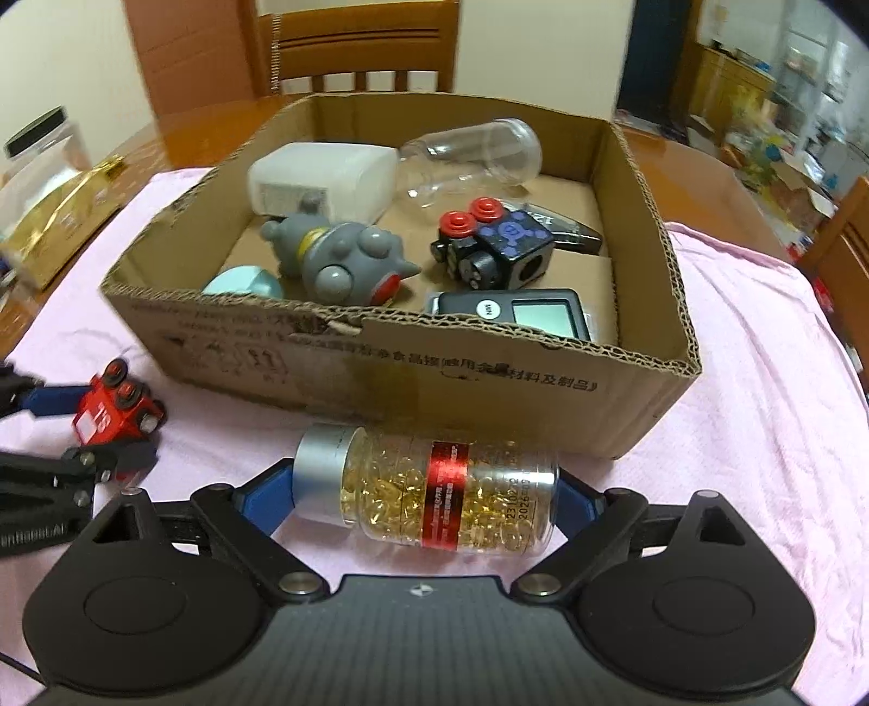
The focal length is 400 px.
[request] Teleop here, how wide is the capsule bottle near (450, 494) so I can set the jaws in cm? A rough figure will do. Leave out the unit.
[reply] 4
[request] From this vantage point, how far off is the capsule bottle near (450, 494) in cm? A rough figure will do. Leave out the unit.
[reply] 13
